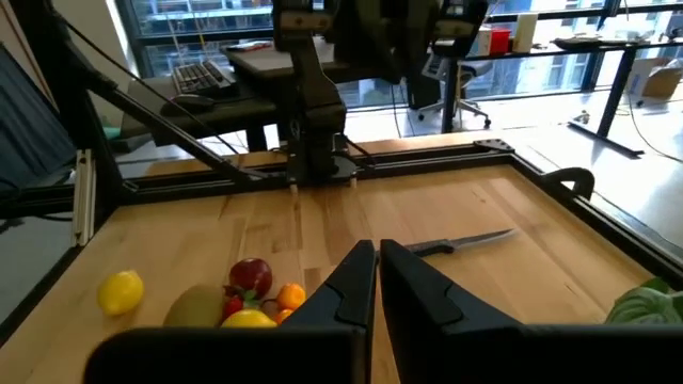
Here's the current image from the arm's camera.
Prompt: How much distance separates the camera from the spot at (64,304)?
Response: 39.8 cm

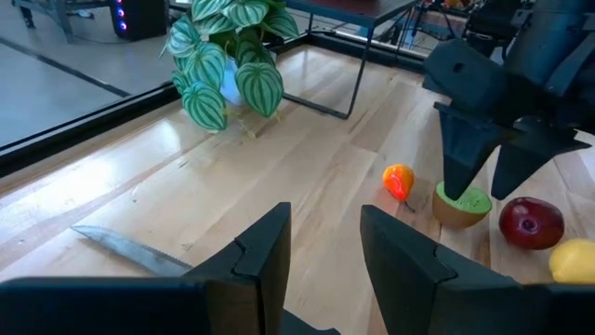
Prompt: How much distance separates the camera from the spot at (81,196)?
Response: 25.8 cm

